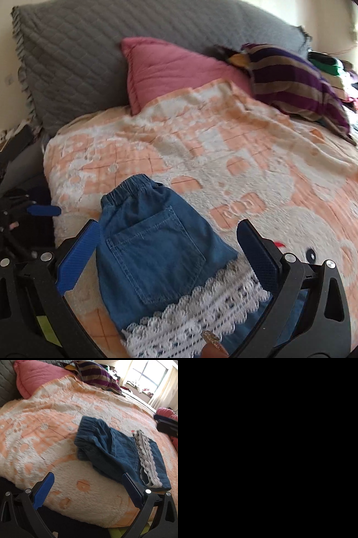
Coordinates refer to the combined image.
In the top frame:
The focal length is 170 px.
Input: Tell me the depth offset from the pants seen at (157, 247) to the bed seen at (249, 154). Use cm.
Output: 17.1 centimeters
Input: What distance separates the spot at (190, 79) from the camera (cm)?
Output: 48.9 centimeters
Input: hey which is further back, the spot at (223, 237) or the spot at (151, 248)
Output: the spot at (223, 237)
Input: whether the spot at (160, 112) is farther from the viewer than the spot at (186, 245)
(yes/no)
Output: yes
Input: Determine whether the spot at (200, 98) is positioned at a distance of less than 23 centimeters from the camera. (yes/no)
Output: no
Input: camera to the spot at (270, 144) distance pls
Use cm.
Output: 40.6 centimeters
